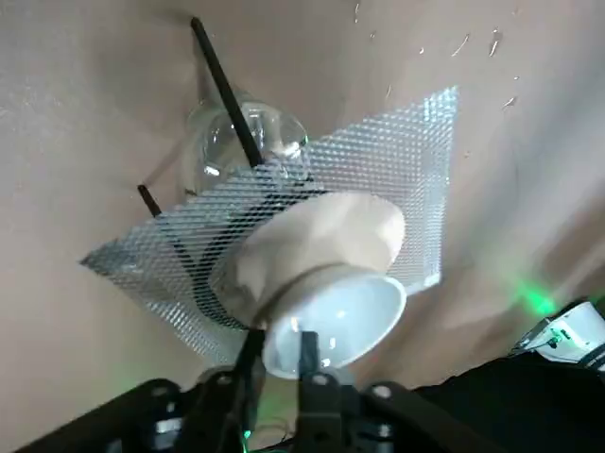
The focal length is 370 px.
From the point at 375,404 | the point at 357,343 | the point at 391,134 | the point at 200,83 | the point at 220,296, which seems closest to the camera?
the point at 375,404

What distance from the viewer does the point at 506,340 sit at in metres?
0.95

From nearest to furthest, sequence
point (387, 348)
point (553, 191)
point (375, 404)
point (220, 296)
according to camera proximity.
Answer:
point (375, 404) → point (220, 296) → point (553, 191) → point (387, 348)

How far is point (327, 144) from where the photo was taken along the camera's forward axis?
0.12 meters

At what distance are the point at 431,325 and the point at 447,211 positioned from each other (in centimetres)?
29.9

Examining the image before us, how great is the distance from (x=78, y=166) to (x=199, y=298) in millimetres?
134

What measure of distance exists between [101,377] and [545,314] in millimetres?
1008

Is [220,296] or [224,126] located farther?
[224,126]

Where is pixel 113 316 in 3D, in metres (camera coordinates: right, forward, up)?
(-0.163, 0.311, -0.073)

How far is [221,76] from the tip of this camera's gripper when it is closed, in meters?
0.13

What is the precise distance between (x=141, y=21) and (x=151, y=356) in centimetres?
30.8

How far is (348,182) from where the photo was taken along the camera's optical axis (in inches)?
5.19

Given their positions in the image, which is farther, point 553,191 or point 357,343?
point 553,191

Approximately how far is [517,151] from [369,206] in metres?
0.33

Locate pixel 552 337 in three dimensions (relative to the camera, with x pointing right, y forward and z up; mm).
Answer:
(687, 1005, -293)

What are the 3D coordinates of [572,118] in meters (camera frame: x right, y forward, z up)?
(0.288, 0.390, 0.122)

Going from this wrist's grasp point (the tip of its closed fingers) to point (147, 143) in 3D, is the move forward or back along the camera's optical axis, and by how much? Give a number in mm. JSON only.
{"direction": "forward", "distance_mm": 68}

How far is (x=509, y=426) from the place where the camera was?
89.7cm

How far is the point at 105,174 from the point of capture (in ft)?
0.74

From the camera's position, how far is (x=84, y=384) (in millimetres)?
357

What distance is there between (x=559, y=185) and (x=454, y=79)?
0.30 m

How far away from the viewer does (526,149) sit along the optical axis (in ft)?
1.29

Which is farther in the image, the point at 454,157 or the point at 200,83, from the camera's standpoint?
the point at 454,157

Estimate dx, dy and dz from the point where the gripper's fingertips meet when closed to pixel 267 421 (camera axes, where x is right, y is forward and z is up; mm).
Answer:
(-55, 478, -280)

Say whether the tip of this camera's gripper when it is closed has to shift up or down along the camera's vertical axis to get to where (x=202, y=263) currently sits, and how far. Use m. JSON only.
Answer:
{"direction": "up", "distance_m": 0.039}

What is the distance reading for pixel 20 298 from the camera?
0.26 m

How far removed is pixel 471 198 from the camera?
16.35 inches
